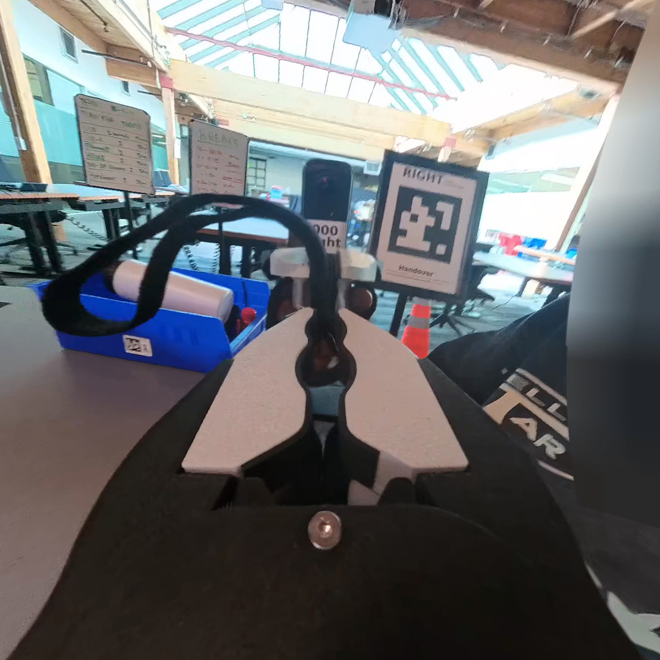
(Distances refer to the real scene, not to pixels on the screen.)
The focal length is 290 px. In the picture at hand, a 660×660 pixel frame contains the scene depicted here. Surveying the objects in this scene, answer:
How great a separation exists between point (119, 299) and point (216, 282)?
177 millimetres

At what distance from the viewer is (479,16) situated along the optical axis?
3296 millimetres

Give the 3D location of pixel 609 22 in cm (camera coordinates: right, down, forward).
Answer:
(328.8, -360.9, 340.7)

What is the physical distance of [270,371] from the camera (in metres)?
0.089

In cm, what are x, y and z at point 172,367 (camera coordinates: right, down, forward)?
(-24.6, 5.8, 44.6)

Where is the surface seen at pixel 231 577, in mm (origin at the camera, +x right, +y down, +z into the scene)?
(-15, 38, 44)

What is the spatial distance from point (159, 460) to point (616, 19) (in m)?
5.945

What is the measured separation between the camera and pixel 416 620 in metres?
0.040

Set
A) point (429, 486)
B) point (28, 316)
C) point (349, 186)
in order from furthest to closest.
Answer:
point (28, 316) > point (349, 186) > point (429, 486)

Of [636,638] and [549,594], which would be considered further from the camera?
[636,638]

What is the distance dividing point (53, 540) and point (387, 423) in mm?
303

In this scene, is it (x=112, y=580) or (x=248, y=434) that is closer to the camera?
(x=112, y=580)

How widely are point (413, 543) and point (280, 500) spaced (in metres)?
0.255

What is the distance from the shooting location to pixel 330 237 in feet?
0.885

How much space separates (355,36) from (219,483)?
14.118 feet

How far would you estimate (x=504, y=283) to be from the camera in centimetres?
446.9

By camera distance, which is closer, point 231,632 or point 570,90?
point 231,632

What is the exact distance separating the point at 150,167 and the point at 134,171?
0.068 meters

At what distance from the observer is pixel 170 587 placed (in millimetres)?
43

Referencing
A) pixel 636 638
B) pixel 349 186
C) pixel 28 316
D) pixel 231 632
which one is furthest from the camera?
pixel 28 316

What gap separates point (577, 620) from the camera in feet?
0.138

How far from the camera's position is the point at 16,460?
0.273 m

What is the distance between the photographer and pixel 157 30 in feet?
15.350
